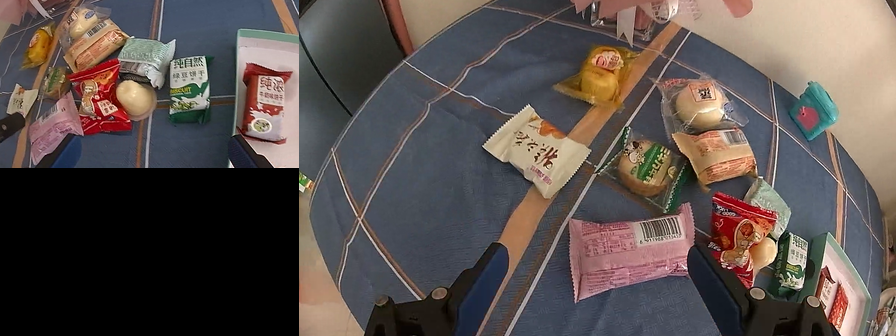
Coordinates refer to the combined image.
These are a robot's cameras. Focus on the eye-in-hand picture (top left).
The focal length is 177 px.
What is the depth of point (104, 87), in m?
0.185
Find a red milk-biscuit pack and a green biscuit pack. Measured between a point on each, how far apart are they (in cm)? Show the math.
Red milk-biscuit pack: pixel (266, 103), depth ≈ 14.5 cm
Green biscuit pack: pixel (188, 90), depth ≈ 17.6 cm
Gap across the image ≈ 7.4 cm
Depth gap = 17.6 - 14.5 = 3.1 cm
Straight-line distance = √(gap across the image² + depth gap²) = √(7.4² + 3.1²) = 8.0 cm
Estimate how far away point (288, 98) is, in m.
0.160
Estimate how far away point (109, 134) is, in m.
0.206
